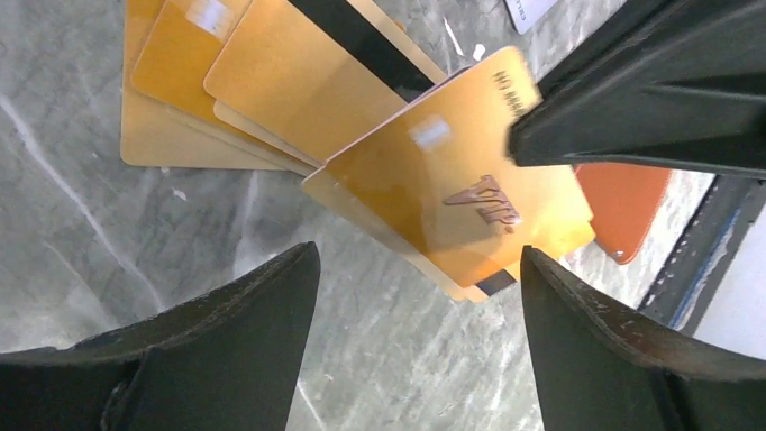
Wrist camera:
From fingertips to the orange-gold VIP credit card at <470, 207>, what's the distance? -> Distance is 2.3cm.
By how much should the gripper move forward to bring its tips level with the gold card at <318, 70>? -> Still 4.5cm.
Tell me the sideways distance I'd have to cover to line up with the gold card at <318, 70>. -> It's 3.1cm left.
